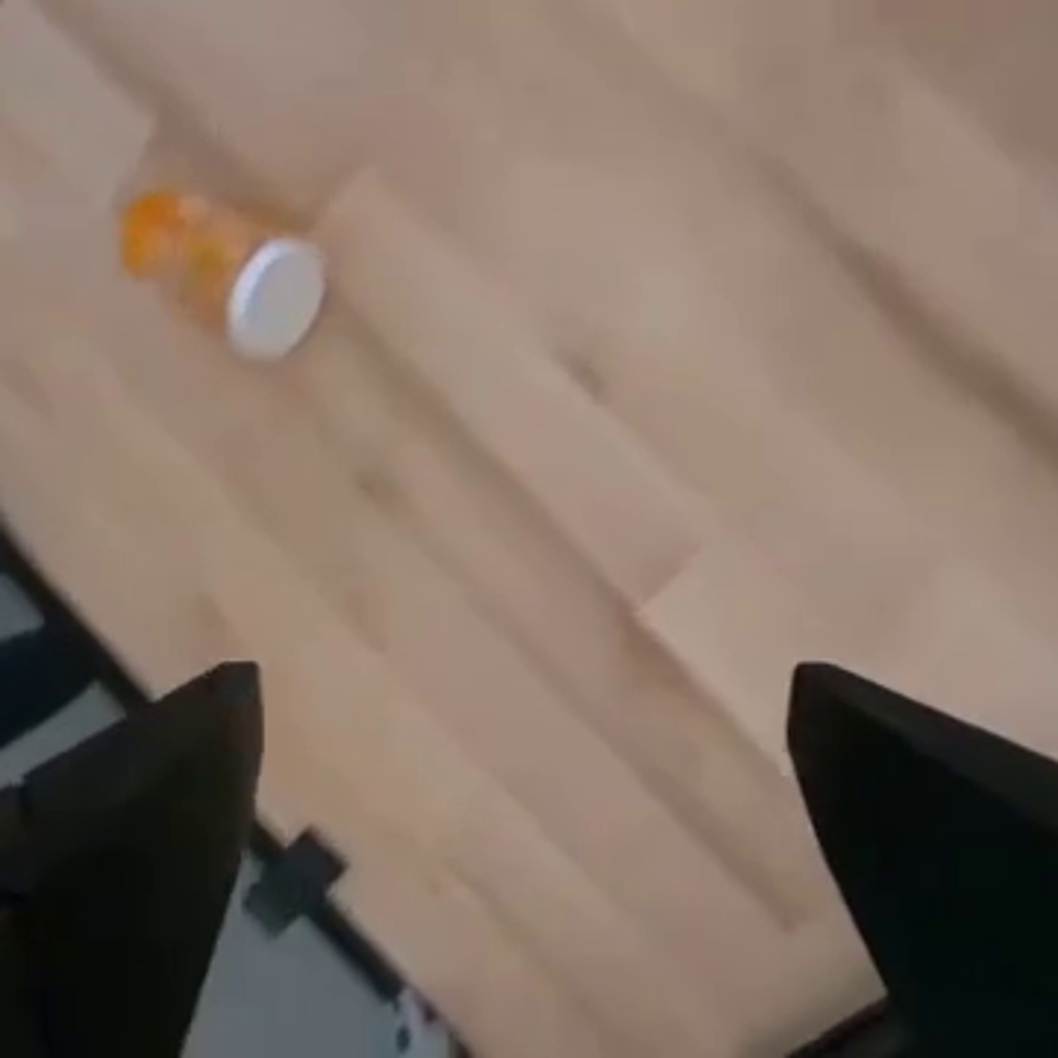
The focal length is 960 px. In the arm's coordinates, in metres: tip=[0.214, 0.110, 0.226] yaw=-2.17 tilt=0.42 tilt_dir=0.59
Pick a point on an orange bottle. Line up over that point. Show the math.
Orange bottle: at (233, 265)
Spot straight below the gripper: (746, 454)
Offset right in the image ≈ -0.173 m
Offset up in the image ≈ 0.064 m
Image right, in the arm's axes = (cos(yaw), sin(yaw)) = (cos(-2.17), sin(-2.17)) = (-0.564, -0.826)
Image up, in the arm's axes = (-sin(yaw), cos(yaw)) = (0.826, -0.564)
Move = offset right · image right + offset up · image up = -0.173 · (-0.564, -0.826) + 0.064 · (0.826, -0.564) = (0.150, 0.107) m
New position = tip + move = (0.214, 0.110) + (0.150, 0.107) = (0.364, 0.217) m
Distance to move = √(0.150² + 0.107²) = 0.184 m
Lined up before moving (within 0.02 m)? 0.184 ≥ 0.02, so no
